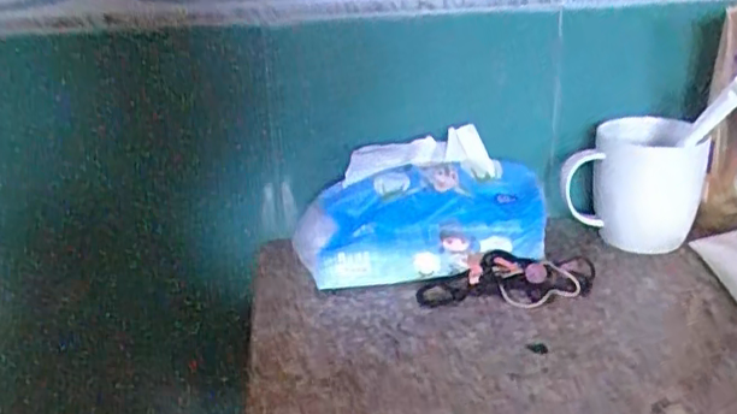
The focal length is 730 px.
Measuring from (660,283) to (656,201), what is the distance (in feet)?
0.243

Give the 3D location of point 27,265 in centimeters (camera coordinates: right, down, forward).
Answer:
(-32.6, 5.6, 69.4)

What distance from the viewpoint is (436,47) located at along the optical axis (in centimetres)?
63.5

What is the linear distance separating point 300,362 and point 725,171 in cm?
37.7

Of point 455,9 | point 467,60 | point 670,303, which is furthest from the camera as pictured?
point 467,60

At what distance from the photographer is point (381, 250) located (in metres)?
0.566

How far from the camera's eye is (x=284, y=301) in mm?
565

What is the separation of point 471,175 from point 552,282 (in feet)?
0.336

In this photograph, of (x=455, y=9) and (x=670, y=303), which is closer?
(x=670, y=303)

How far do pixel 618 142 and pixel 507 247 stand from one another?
0.126 meters

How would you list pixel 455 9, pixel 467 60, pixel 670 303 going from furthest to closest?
1. pixel 467 60
2. pixel 455 9
3. pixel 670 303

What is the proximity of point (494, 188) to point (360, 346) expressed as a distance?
16.6 centimetres

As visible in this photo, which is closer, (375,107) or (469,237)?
(469,237)

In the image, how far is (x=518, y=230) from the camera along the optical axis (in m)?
0.572

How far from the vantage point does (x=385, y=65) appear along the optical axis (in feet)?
2.049

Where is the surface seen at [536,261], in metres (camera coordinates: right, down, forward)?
(0.132, 0.043, 0.571)

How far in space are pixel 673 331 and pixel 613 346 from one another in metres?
0.054

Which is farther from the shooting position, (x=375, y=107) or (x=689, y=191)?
(x=375, y=107)

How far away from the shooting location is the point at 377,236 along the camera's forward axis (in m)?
0.569

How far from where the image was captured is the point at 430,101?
29.55 inches

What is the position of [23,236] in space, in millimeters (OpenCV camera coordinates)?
(-340, 29, 717)

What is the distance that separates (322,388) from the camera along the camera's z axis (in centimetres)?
47.3

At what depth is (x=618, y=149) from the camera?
0.586m
